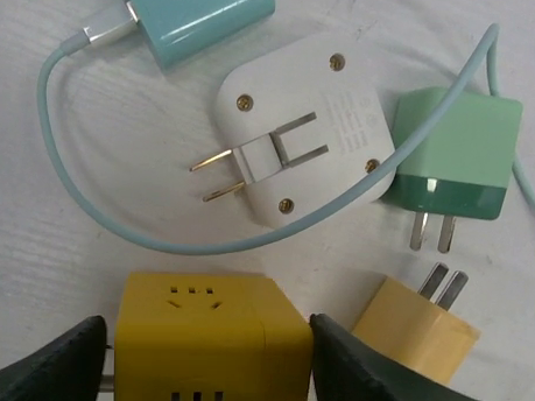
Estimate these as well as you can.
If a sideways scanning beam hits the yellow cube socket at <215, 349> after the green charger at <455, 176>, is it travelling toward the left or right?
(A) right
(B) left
B

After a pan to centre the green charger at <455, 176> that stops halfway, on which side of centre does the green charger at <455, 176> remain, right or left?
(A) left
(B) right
B

